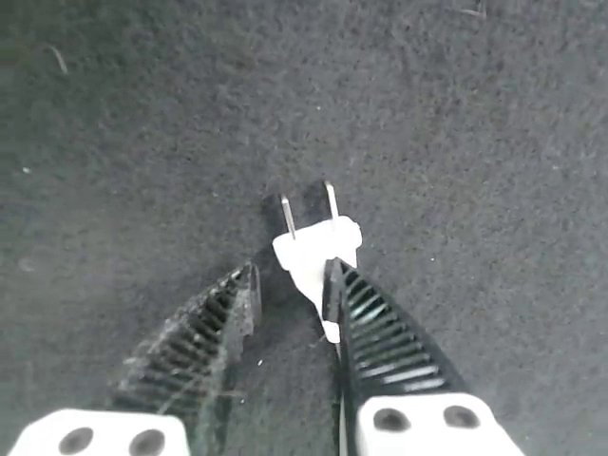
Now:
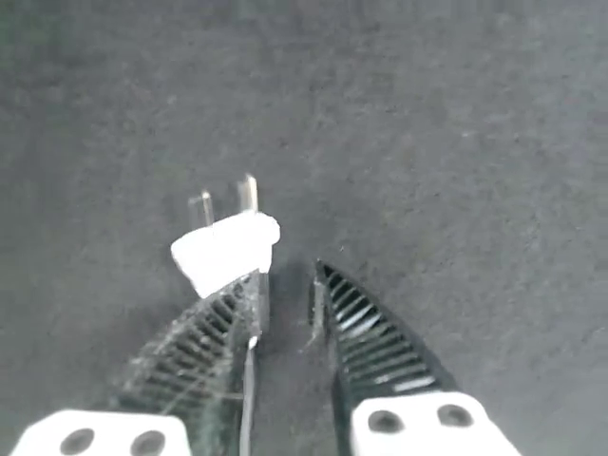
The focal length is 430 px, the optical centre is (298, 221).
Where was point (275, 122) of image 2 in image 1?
[401, 139]
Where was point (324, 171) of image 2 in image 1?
[433, 187]
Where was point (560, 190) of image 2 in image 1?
out of view
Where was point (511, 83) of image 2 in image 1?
[599, 128]
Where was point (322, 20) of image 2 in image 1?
[459, 55]
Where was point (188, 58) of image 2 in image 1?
[341, 74]
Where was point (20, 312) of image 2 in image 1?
[138, 291]
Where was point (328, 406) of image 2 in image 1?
hidden
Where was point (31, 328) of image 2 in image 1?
[144, 308]
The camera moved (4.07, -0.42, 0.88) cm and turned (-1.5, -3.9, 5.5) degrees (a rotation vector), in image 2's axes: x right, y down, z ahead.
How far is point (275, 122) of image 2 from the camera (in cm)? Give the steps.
Match in image 1: (401, 139)
Lens distortion: small
With the camera's turn undone = (401, 139) rotated by (1.5, 3.9, -5.5) degrees = (424, 114)
Parallax in x = 424 - 275 = 149 px
Pixels from centre = 424 - 298 = 126 px
Depth = (focal length * move right - pixels from centre * move ahead) / parallax = (430 * 4.07 - 126 * 0.88) / 149 = (1750.1 - 110.88) / 149 = 1639.22 / 149 = 11.0 cm
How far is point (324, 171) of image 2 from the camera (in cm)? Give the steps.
Match in image 1: (433, 187)
Lens distortion: small
With the camera's turn undone = (433, 187) rotated by (1.5, 3.9, -5.5) degrees = (462, 160)
Parallax in x = 462 - 324 = 138 px
Pixels from centre = 462 - 298 = 164 px
Depth = (focal length * move right - pixels from centre * move ahead) / parallax = (430 * 4.07 - 164 * 0.88) / 138 = (1750.1 - 144.32) / 138 = 1605.78 / 138 = 11.6 cm
